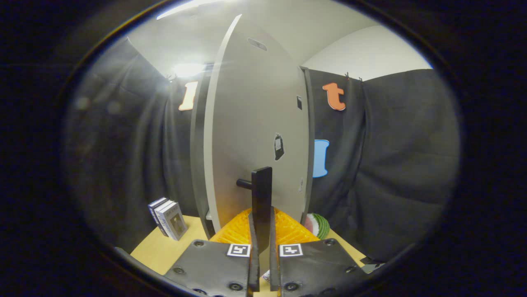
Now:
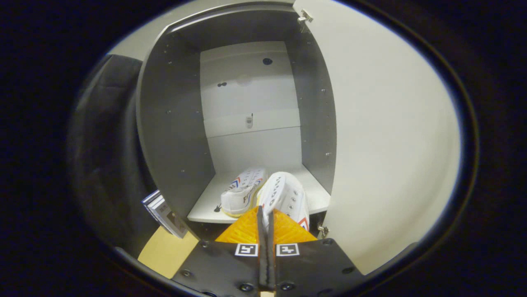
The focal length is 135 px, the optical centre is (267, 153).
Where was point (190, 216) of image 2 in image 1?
[207, 218]
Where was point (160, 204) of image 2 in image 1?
[169, 208]
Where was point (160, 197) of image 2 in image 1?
[169, 202]
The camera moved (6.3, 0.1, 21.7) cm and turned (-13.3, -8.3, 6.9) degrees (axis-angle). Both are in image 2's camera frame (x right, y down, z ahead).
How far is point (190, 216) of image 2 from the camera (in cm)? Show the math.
Same point in image 1: (207, 218)
Lens distortion: too large to triangulate
Depth ≈ 24.0 cm
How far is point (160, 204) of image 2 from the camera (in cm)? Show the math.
Same point in image 1: (169, 208)
Lens distortion: too large to triangulate
Depth ≈ 38.1 cm
